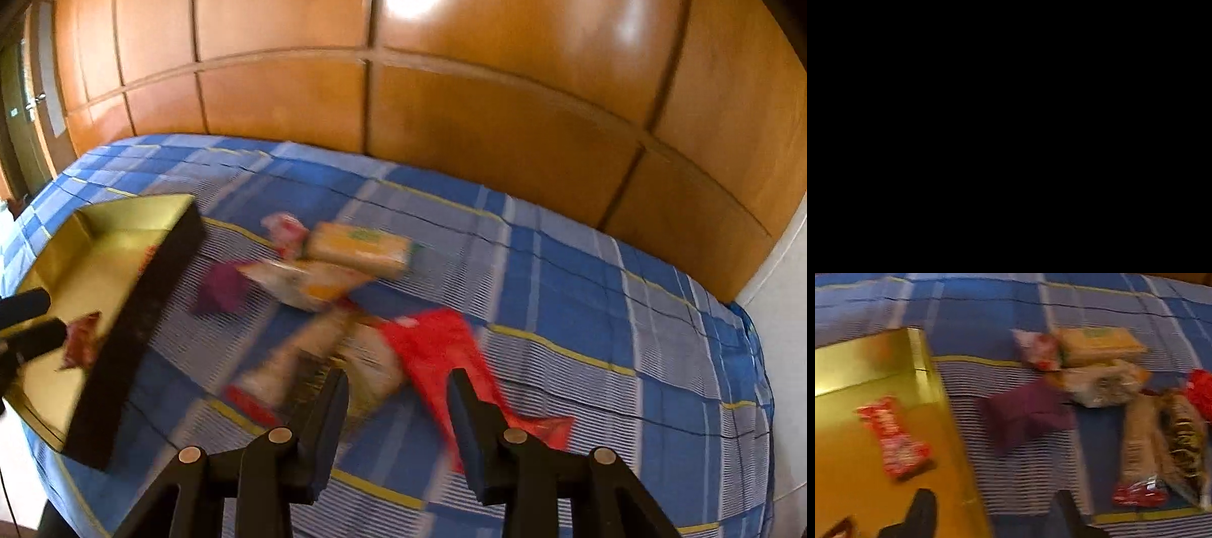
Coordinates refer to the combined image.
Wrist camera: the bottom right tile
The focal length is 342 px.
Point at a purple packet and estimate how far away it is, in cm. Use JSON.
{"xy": [1024, 415], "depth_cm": 24.8}
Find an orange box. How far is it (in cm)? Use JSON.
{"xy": [1100, 346], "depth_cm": 32.1}
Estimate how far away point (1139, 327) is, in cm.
38.3
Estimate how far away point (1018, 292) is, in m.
0.412
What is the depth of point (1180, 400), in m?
0.262
